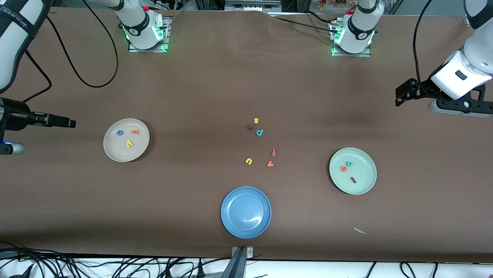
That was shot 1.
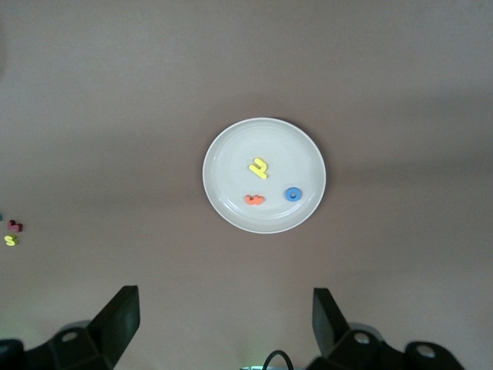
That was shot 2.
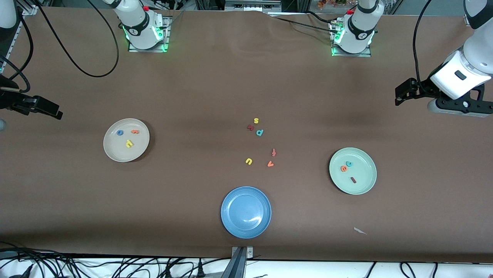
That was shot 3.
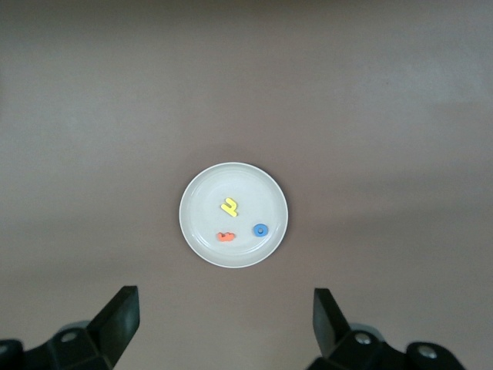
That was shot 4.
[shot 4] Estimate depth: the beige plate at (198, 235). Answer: Around 567 millimeters
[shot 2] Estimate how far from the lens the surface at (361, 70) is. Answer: Around 422 millimeters
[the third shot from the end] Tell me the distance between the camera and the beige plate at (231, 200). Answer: Around 523 millimeters
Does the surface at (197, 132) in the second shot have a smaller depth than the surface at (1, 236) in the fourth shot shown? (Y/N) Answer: Y
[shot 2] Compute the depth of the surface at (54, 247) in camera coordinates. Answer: Around 629 millimeters
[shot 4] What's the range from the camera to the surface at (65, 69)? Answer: Around 527 millimeters
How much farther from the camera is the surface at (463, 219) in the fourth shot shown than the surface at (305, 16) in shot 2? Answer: 155 millimeters
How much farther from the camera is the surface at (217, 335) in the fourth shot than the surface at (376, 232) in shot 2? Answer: 96 millimeters
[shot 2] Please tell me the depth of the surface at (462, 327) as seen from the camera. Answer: Around 557 millimeters
